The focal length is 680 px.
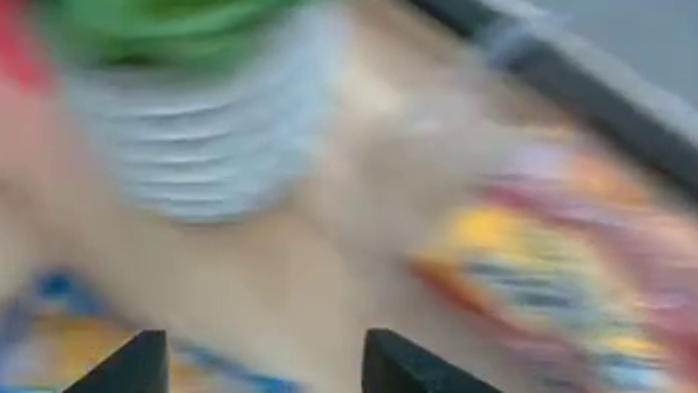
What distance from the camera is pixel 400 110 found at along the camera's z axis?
15.06 inches

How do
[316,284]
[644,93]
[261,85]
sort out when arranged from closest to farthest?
[261,85] < [316,284] < [644,93]

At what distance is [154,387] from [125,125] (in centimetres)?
19.4

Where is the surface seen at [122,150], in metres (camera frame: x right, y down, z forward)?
(-0.094, -0.020, 0.276)

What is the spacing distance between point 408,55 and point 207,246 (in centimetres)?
15.7

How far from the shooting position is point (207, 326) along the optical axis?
1.051 feet

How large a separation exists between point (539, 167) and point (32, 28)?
214 mm

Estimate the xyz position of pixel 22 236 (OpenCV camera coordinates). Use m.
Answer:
(-0.171, 0.020, 0.335)

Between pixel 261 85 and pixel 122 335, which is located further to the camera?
pixel 122 335

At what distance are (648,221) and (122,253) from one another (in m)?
0.24

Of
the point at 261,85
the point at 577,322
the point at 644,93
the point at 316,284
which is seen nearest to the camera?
the point at 261,85

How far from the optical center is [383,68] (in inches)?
15.51

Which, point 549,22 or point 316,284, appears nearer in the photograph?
point 316,284

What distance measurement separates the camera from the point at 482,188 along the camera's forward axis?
316mm

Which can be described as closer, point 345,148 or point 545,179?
point 545,179

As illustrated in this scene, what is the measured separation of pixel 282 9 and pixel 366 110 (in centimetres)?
14.5

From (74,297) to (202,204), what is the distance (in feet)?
0.25

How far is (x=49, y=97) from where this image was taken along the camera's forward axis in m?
0.38

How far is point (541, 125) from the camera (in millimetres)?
382

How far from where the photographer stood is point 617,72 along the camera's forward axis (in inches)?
15.45

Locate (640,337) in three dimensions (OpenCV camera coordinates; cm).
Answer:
(11.4, 5.7, 29.4)

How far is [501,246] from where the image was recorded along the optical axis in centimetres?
29.6

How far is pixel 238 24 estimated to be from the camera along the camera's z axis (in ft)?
0.75
